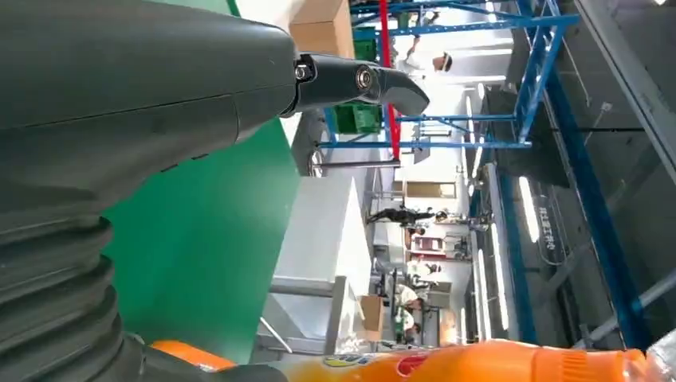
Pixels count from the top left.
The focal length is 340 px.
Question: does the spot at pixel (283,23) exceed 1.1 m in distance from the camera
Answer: nope

